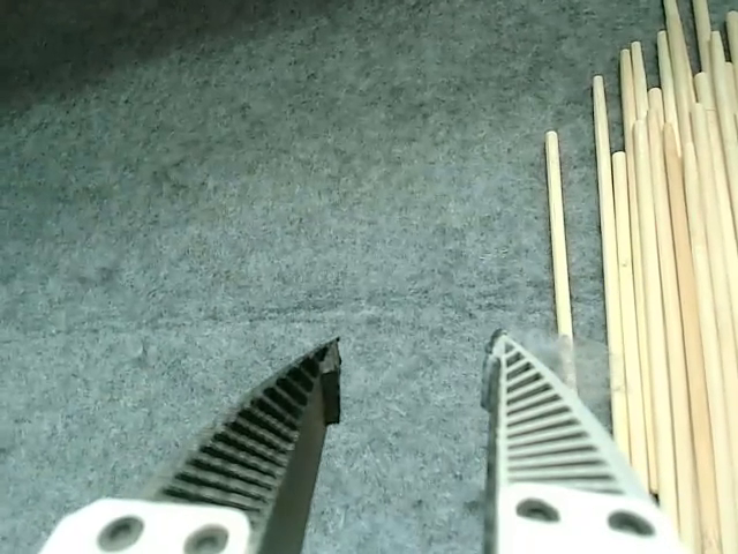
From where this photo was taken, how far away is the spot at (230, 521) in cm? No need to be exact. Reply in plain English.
Roughly 7 centimetres.
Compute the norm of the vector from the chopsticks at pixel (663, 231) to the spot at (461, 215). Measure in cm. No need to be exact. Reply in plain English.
Best guess: 8 centimetres.
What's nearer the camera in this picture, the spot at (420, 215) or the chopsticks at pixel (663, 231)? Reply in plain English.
Should be the chopsticks at pixel (663, 231).
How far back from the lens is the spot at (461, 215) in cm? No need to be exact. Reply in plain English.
I'd say 25 centimetres.
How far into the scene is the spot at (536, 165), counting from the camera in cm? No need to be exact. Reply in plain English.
Approximately 24 centimetres.
